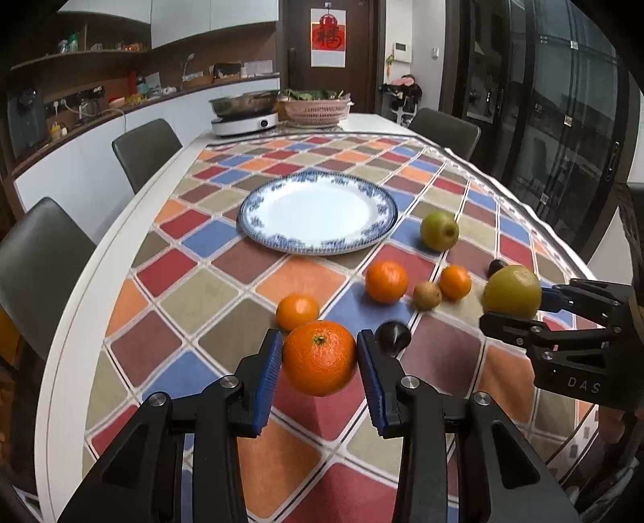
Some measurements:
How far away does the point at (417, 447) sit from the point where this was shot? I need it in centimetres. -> 4.8 centimetres
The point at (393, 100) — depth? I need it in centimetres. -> 176.3 centimetres
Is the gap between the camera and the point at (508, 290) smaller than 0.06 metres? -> no
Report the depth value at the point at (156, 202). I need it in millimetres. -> 393 millimetres
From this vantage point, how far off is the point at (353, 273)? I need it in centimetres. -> 25.6 centimetres
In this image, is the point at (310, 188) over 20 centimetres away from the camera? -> yes
